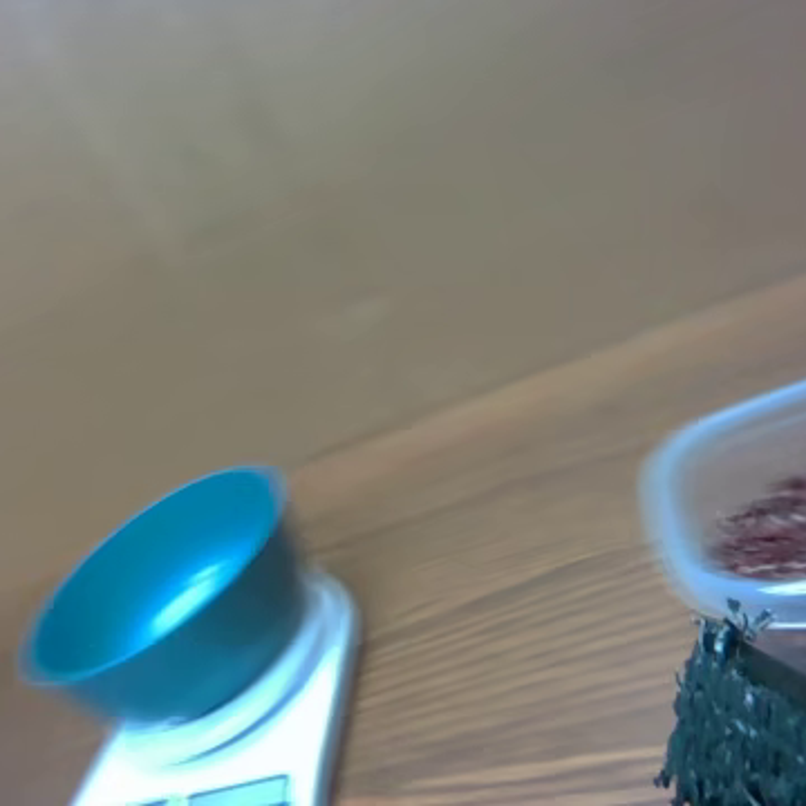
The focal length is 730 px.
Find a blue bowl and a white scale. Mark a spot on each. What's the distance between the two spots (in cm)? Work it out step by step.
Blue bowl: at (193, 563), depth ≈ 48.3 cm
White scale: at (247, 757), depth ≈ 35.7 cm
Difference in the image plane ≈ 8.5 cm
Depth difference = 48.3 − 35.7 = 12.6 cm
Straight-line distance = √(difference in the image plane² + depth difference²) = √(8.5² + 12.6²) = 15.2 cm
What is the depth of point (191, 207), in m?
0.63
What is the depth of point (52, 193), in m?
0.65
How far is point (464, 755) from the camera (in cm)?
32.3
